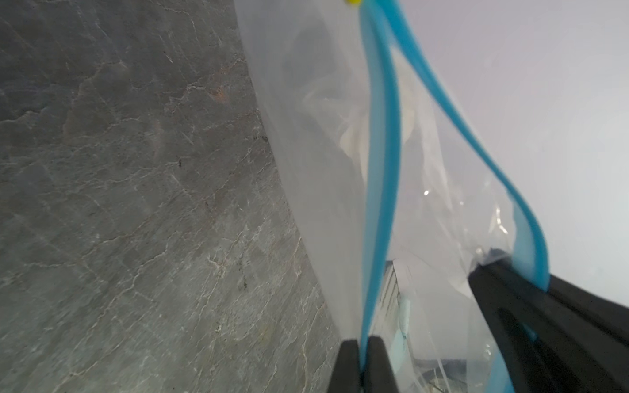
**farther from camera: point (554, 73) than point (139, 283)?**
yes

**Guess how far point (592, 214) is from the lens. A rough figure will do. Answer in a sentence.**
The depth is 494mm.

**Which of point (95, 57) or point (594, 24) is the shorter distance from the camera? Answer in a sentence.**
Point (95, 57) is closer.

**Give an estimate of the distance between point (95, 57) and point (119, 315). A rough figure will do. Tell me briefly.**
146mm

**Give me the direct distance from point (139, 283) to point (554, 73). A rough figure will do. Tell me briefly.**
Roughly 617mm.

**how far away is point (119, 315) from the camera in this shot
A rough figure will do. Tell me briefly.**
About 196mm from the camera.

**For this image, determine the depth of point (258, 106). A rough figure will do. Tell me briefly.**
Roughly 327mm.

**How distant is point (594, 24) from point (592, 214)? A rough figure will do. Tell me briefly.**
Around 311mm.

